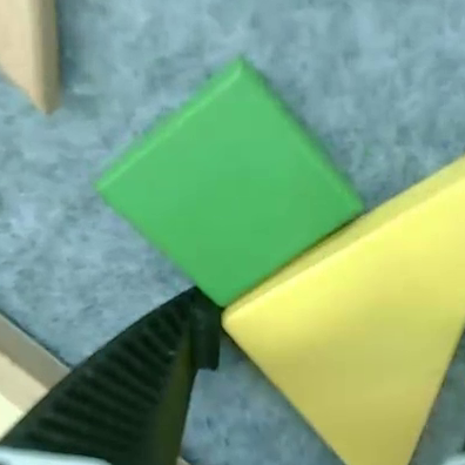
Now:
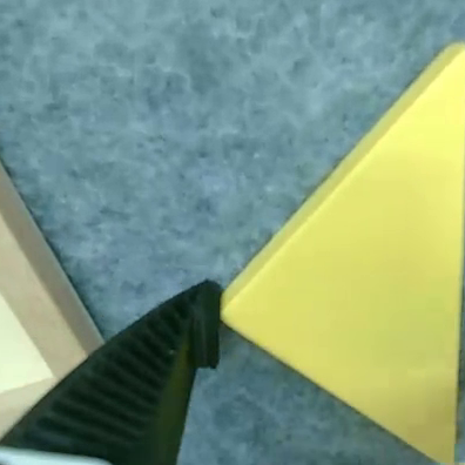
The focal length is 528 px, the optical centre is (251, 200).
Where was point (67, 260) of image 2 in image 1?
hidden
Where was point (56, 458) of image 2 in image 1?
on the gripper
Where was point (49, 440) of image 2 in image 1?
on the gripper
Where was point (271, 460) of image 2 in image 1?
out of view
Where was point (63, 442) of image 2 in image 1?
on the gripper
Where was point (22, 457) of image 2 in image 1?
on the gripper
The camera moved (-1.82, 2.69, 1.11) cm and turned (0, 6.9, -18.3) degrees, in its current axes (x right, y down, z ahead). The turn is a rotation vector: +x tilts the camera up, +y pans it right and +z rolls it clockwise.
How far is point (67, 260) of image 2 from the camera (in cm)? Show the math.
In image 1: hidden, so can't triangulate
Depth by eye ≈ 11.3 cm
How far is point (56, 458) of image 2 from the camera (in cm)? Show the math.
In image 1: it moves with the camera, so can't triangulate
Depth by eye ≈ 7.3 cm
